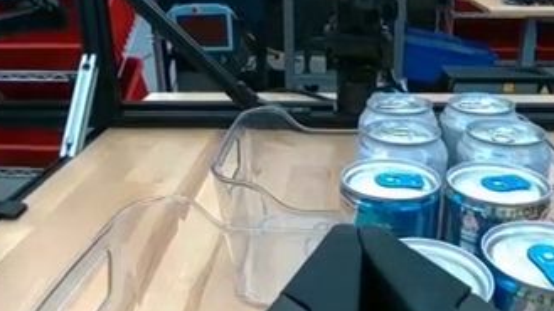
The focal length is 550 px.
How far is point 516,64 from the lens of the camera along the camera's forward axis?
3.388 metres

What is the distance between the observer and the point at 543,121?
739 millimetres

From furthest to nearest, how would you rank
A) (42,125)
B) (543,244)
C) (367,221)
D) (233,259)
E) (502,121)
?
(42,125)
(233,259)
(502,121)
(367,221)
(543,244)

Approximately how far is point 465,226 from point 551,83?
95.19 inches

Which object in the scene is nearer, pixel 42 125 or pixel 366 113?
pixel 366 113

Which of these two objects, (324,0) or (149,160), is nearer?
(324,0)

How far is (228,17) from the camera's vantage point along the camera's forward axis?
2.940m

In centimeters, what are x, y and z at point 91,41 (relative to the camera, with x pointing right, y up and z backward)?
(-25.5, 15.9, -76.7)

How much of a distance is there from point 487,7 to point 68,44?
6.646ft

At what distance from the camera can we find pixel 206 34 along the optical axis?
3.006m

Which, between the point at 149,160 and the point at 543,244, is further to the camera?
the point at 149,160

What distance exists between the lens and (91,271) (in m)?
0.442

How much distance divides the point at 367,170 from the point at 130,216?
12.94 inches

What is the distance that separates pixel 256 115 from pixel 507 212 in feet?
1.809

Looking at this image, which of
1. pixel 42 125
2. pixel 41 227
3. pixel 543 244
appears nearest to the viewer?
pixel 543 244

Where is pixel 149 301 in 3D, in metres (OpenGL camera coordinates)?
(-0.097, -0.111, -0.422)

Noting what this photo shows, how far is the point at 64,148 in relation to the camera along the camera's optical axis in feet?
2.359

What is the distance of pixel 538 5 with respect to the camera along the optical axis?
2.675 meters

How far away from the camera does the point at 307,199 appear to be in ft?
1.881

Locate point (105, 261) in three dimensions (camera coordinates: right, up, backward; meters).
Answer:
(-0.146, -0.091, -0.475)

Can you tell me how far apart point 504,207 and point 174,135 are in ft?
1.907

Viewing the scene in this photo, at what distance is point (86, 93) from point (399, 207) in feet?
1.870

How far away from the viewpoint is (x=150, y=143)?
2.453ft
